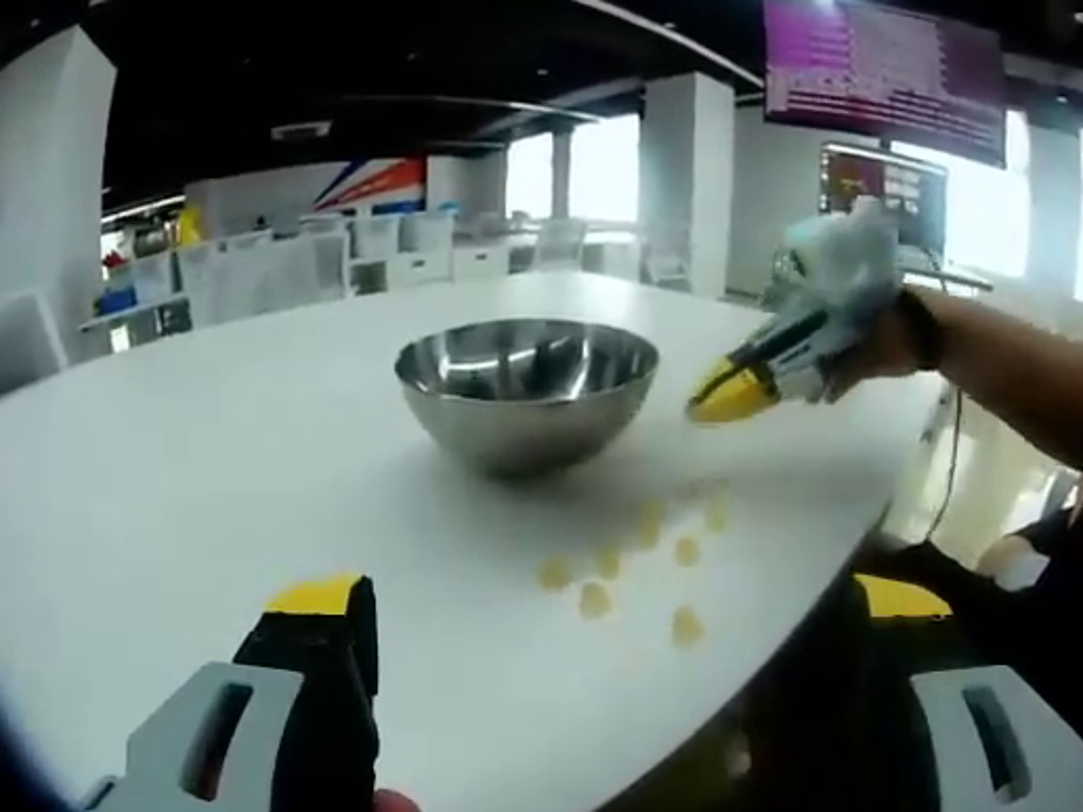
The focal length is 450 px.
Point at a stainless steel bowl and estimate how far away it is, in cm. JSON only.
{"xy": [534, 410], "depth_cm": 24.4}
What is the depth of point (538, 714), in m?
0.144
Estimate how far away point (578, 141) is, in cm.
555.6
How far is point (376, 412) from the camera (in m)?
0.410
